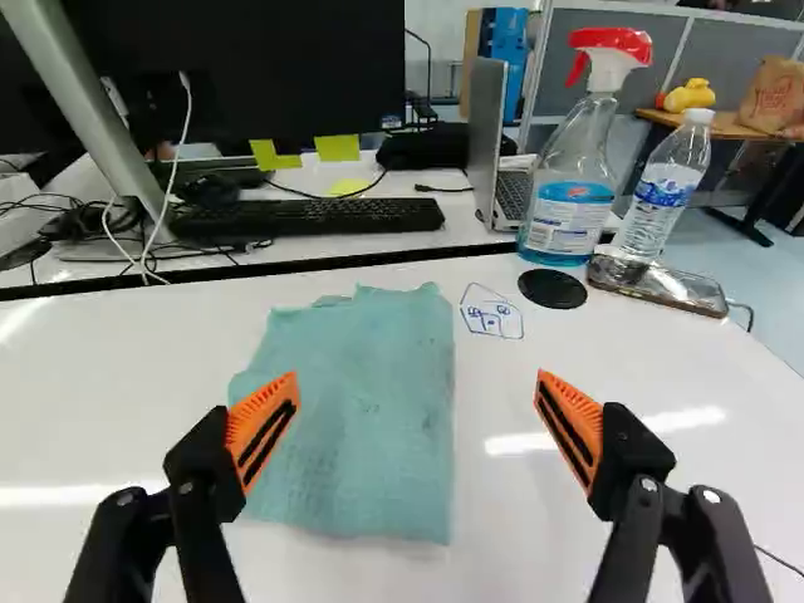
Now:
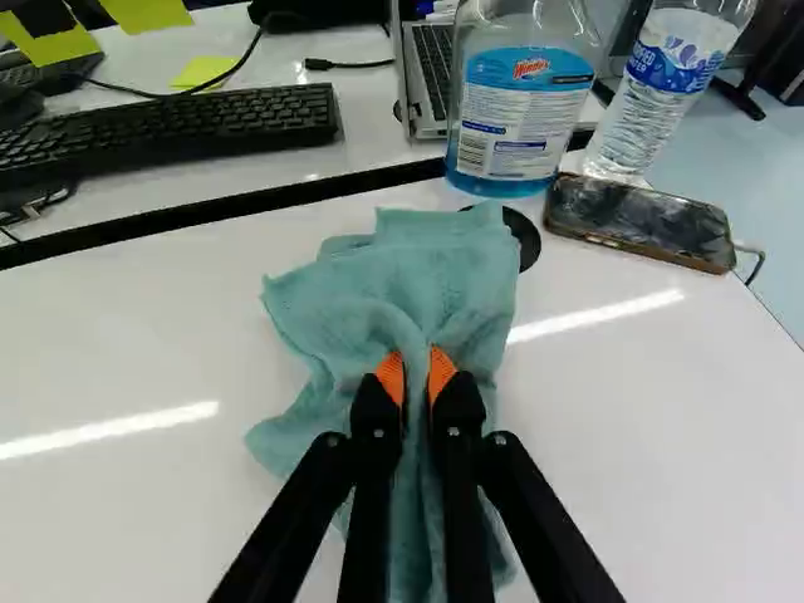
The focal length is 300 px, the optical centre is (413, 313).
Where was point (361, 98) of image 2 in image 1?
[453, 207]
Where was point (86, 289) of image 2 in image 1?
[289, 292]
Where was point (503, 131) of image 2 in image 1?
[559, 224]
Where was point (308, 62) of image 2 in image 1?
[416, 186]
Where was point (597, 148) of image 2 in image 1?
[619, 241]
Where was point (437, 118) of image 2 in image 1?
[509, 219]
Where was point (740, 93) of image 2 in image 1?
[746, 225]
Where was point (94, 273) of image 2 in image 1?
[294, 285]
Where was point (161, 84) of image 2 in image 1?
[322, 191]
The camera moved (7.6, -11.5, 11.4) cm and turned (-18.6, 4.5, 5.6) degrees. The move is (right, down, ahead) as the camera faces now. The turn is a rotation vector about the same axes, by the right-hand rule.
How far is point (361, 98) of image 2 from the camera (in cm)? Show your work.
Match in image 1: (453, 207)
Lens distortion: small
With the camera's turn undone = (453, 207) rotated by (18.6, -4.5, -5.6) degrees = (417, 76)
Parallax in x = 417 - 361 = 56 px
Pixels from centre = 417 - 413 = 4 px
Depth = (focal length × move right - pixels from centre × move ahead) / parallax = (300 × 7.6 - 4 × 11.4) / 56 = (2280 - 45.6) / 56 = 2234.4 / 56 = 39.9 cm
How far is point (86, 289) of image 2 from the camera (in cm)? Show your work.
Match in image 1: (289, 292)
Lens distortion: too large to triangulate
Depth by eye ≈ 25.2 cm
